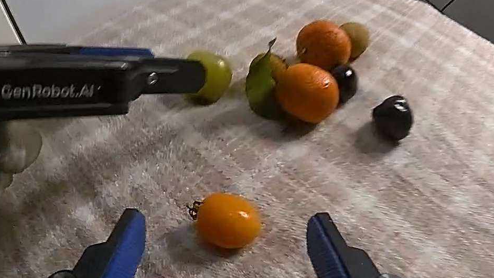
The width of the small orange tomato is 0.029 metres.
Relative to the camera, the small orange tomato sits at a depth of 0.136 metres.
Looking through the camera, the green fruit is about 0.205 metres away.
